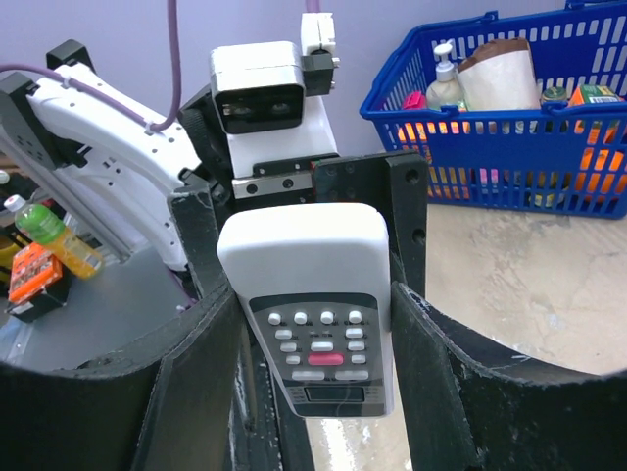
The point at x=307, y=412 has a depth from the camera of 19 centimeters.
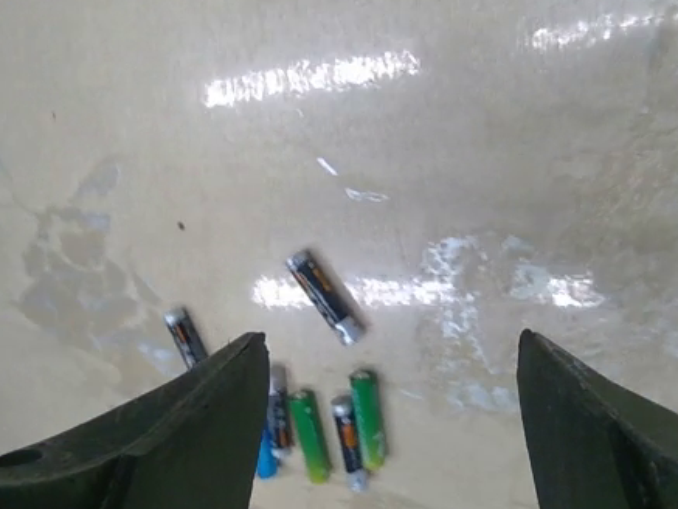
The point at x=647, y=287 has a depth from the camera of 20 centimeters.
